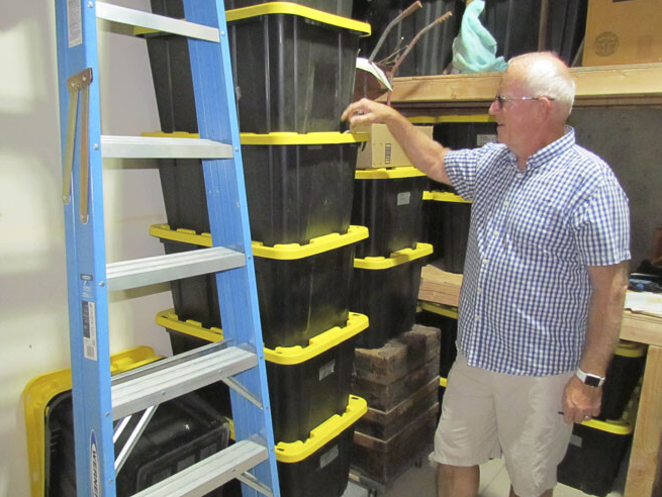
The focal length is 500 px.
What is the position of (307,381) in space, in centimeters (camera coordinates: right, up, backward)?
(-7, -42, -157)

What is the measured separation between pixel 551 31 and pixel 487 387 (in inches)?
57.5

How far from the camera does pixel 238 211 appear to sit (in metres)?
1.23

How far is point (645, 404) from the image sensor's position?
1723 millimetres

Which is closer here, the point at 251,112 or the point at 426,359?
the point at 251,112

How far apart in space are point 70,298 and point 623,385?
1.92 metres

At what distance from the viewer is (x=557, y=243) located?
1.33m

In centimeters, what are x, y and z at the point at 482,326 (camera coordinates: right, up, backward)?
(45, -23, -148)

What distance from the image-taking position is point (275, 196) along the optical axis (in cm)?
141

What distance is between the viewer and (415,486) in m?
2.03

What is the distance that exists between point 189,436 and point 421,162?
1.15 m

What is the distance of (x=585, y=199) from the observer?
127 cm

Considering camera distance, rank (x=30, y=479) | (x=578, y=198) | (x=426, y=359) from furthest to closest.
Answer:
(x=426, y=359), (x=30, y=479), (x=578, y=198)

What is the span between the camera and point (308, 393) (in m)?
1.58

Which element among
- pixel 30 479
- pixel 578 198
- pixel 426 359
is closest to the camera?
pixel 578 198

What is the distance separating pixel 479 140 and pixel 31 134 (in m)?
1.65

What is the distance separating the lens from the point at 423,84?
2.17 metres

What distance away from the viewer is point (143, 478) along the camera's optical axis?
49.9 inches

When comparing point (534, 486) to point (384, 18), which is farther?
point (384, 18)

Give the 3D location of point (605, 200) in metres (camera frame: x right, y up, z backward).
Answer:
(0.69, 0.12, -1.26)

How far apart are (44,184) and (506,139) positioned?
1.37 meters

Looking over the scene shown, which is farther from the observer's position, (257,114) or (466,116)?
(466,116)

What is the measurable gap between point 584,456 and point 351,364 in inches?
41.9
